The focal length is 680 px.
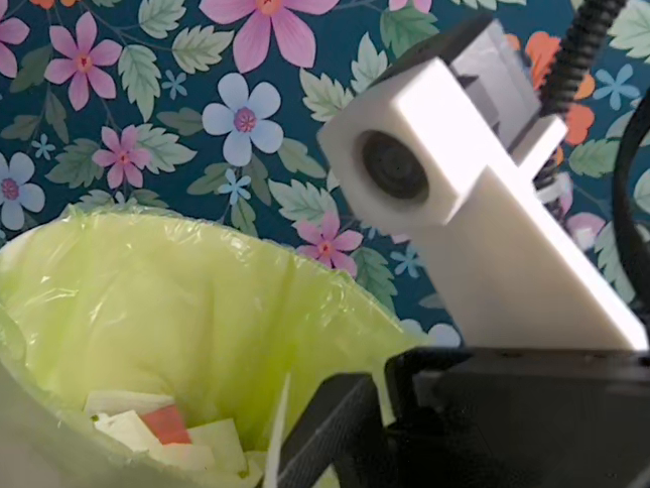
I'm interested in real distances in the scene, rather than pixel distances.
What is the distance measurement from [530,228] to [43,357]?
1.226 feet

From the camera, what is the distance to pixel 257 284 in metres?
0.51

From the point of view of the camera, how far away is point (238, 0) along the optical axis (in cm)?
65.7

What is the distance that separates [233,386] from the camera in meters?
0.53

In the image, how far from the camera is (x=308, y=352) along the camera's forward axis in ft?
1.62

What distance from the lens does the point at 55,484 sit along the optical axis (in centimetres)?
28.7

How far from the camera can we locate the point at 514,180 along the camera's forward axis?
157mm

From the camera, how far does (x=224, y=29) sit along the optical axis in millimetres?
669

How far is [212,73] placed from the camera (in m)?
0.68

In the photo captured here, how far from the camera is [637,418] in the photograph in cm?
12.8

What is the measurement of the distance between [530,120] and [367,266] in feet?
1.76

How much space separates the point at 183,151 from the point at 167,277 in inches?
9.76

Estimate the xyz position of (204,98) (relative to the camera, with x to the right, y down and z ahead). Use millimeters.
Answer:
(-130, -144, 692)

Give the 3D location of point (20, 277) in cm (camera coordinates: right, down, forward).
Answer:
(-18.1, 1.8, 39.2)

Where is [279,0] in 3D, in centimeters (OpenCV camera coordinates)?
(-4.8, -22.6, 64.9)
